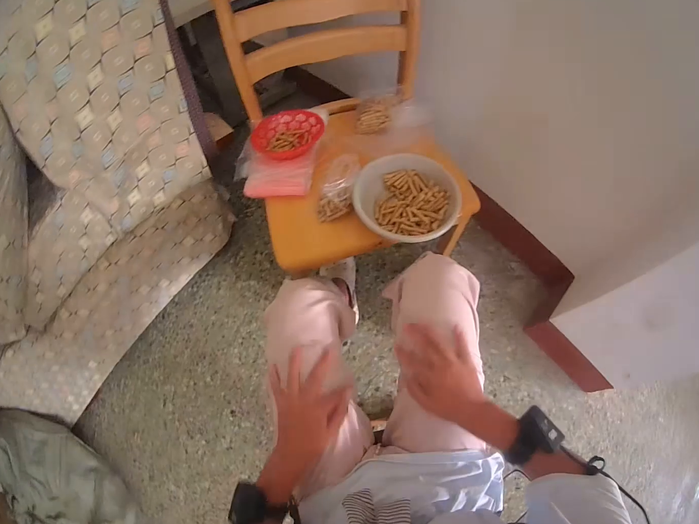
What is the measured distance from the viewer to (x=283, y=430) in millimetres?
392

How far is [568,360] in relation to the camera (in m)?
0.85

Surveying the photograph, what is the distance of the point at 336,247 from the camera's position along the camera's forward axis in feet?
1.90

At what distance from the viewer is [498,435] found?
1.090 feet

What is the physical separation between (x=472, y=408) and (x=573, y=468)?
0.577 ft

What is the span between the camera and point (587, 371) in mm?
808

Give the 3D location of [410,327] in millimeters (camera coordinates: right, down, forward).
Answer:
(88, 95, 444)

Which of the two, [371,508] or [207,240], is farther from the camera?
[207,240]

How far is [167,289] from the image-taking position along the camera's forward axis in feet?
3.01

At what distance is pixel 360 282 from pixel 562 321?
657 millimetres

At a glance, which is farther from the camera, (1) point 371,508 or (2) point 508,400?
(2) point 508,400

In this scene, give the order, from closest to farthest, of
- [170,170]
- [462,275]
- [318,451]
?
[318,451]
[462,275]
[170,170]

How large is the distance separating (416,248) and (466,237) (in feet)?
0.62

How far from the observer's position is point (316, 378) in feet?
1.37

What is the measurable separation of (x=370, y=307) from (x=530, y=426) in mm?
714

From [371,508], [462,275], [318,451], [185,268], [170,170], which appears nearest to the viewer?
[371,508]

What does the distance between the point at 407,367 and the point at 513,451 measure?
0.20 m

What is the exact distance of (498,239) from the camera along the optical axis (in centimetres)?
101.2

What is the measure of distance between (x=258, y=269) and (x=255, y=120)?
54.9 centimetres

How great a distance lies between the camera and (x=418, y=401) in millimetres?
416

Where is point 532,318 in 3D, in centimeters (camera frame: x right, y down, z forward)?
(60.4, 18.8, 89.9)

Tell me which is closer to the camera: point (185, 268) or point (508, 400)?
point (508, 400)

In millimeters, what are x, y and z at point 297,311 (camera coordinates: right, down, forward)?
(-74, 70, 437)
